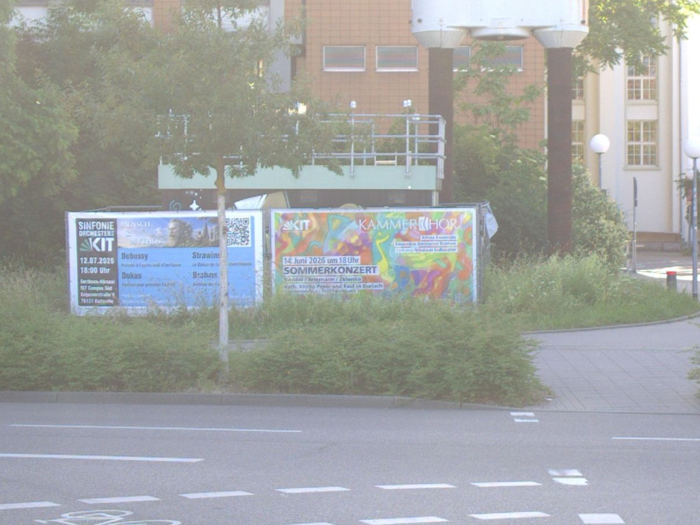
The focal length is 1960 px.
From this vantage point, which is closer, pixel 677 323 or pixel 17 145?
pixel 677 323

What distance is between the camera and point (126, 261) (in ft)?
109

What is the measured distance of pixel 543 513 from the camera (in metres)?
12.4

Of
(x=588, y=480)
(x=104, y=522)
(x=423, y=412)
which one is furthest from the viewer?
(x=423, y=412)

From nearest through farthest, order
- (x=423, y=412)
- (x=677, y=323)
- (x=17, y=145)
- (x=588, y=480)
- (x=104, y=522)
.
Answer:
1. (x=104, y=522)
2. (x=588, y=480)
3. (x=423, y=412)
4. (x=677, y=323)
5. (x=17, y=145)

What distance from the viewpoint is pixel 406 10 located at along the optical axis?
199 ft

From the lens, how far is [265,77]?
76.1 feet

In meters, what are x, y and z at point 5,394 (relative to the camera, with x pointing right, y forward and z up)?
(-4.02, 23.11, -1.53)

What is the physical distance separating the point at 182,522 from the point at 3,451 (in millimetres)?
4974

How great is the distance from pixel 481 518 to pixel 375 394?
10.1 meters

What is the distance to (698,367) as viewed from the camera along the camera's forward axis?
82.5 feet

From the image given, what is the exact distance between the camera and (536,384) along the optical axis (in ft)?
72.5

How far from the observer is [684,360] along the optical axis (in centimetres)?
2586

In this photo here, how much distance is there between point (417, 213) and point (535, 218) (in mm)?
10354

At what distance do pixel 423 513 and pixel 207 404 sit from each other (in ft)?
32.9

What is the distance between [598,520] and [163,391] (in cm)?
1117

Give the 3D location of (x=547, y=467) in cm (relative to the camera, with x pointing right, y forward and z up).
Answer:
(156, 1545, -160)

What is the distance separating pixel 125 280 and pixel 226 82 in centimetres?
1105

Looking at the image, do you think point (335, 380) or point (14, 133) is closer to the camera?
point (335, 380)

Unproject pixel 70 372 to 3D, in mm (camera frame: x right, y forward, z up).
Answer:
(-3287, 23197, -1289)

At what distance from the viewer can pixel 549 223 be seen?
139 ft

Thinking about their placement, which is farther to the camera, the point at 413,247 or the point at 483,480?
the point at 413,247

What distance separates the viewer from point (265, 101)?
22.4m
